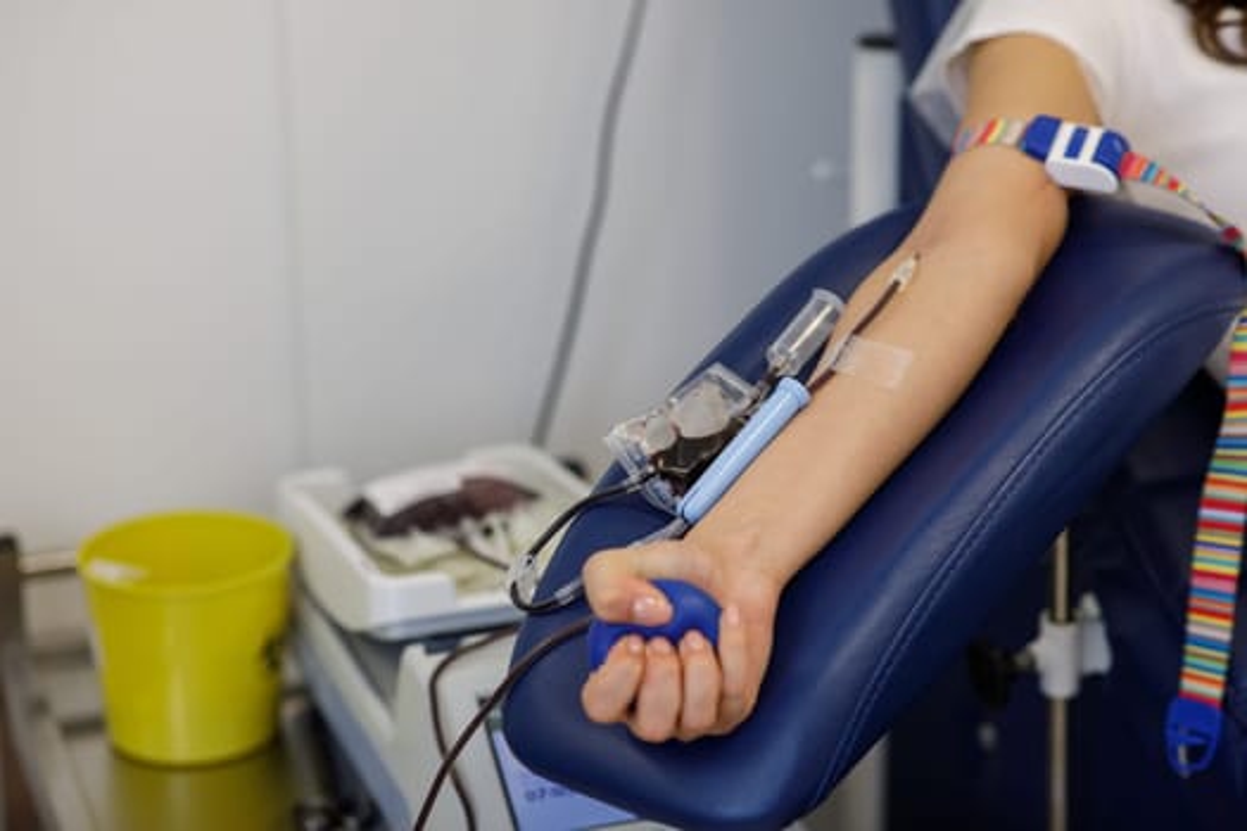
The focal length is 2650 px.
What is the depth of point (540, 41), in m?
2.23
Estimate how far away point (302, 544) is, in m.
2.05
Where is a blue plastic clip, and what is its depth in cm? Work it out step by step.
Position in the image: (744, 449)
Opposite edges: (682, 518), (801, 385)
Size in pixels = sqrt((801 - 682)^2 + (518 - 385)^2) = 178 px
True size: about 10.2 cm
Depth = focal length * true size / size in pixels = 2650 * 10.2 / 178 = 151.9 cm
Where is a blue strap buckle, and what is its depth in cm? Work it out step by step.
Position in the image: (1077, 153)
Opposite edges: (1024, 134), (1119, 167)
Size in pixels = sqrt((1119 - 1024)^2 + (167 - 134)^2) = 101 px
True size: about 6.1 cm
Depth = focal length * true size / size in pixels = 2650 * 6.1 / 101 = 160.0 cm
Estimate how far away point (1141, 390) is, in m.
1.49
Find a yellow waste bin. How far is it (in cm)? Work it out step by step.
Position in the image: (188, 632)
Opposite edges: (188, 763), (191, 511)
Size in pixels = sqrt((191 - 188)^2 + (763 - 511)^2) = 252 px
True size: about 19.0 cm
Depth = focal length * true size / size in pixels = 2650 * 19.0 / 252 = 199.8 cm
